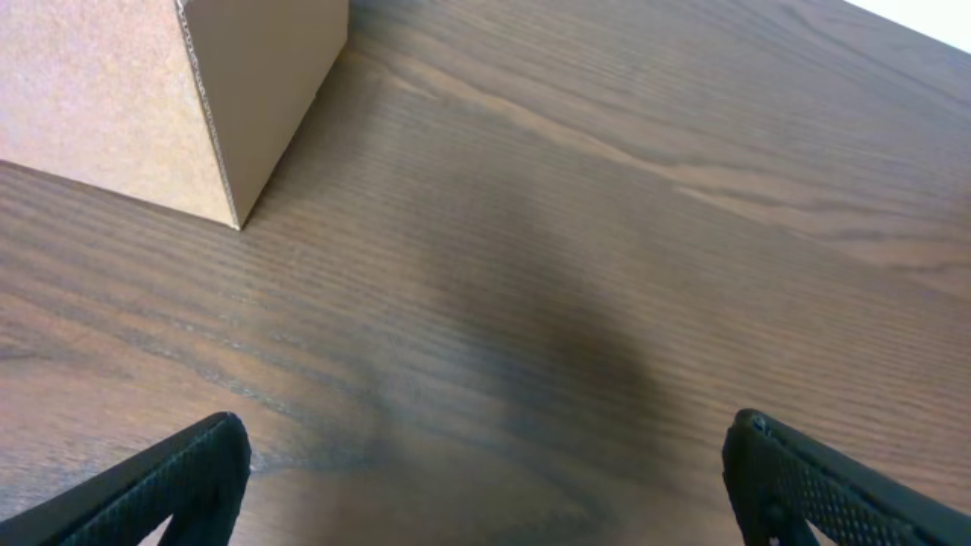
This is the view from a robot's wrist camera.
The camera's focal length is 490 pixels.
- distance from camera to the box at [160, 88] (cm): 14
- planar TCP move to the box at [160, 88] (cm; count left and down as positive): (9, -6)
